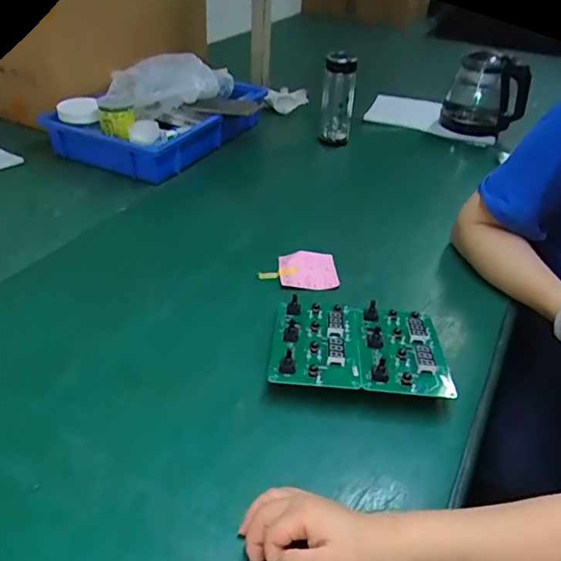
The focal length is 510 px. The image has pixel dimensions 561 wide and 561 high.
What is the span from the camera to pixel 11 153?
3.357ft

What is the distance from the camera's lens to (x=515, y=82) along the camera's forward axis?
1.15 meters

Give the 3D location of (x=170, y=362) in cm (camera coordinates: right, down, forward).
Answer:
(-13.0, 9.6, 60.5)

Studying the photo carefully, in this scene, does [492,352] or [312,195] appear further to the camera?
[312,195]

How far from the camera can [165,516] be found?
461 mm

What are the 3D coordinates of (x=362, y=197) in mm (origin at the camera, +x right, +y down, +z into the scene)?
(156, -157, 971)

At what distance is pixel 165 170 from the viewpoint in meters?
0.99

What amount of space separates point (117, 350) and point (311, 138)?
0.77 meters

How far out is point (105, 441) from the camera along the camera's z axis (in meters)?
0.51

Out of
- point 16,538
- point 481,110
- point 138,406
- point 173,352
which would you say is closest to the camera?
point 16,538

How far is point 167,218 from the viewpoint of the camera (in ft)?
2.87

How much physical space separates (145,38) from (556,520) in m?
1.52

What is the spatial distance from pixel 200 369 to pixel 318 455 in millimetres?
170

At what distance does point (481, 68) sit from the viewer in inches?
46.25

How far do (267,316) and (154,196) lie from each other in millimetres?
389

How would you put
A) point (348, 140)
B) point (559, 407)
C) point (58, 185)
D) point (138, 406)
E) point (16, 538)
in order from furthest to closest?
point (348, 140)
point (58, 185)
point (559, 407)
point (138, 406)
point (16, 538)

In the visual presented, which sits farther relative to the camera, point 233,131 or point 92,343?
point 233,131

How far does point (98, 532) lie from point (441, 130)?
115.8 cm

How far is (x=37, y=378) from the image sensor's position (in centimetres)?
57.8

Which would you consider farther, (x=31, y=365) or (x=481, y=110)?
(x=481, y=110)

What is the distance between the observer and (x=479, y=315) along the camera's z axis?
2.312 ft

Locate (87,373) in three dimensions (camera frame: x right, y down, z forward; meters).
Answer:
(-0.220, 0.106, 0.585)

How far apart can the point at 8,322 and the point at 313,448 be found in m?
0.42
